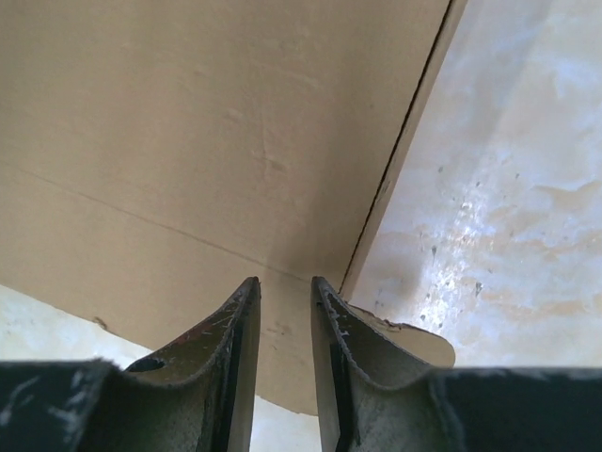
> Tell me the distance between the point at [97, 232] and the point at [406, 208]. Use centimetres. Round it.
15 cm.
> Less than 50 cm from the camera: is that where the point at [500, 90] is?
Yes.
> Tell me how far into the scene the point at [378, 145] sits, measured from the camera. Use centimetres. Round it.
15 cm.
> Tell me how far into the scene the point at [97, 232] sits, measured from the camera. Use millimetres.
175 mm.
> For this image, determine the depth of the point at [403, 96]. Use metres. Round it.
0.14 m.
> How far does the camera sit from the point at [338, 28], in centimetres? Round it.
14 cm.
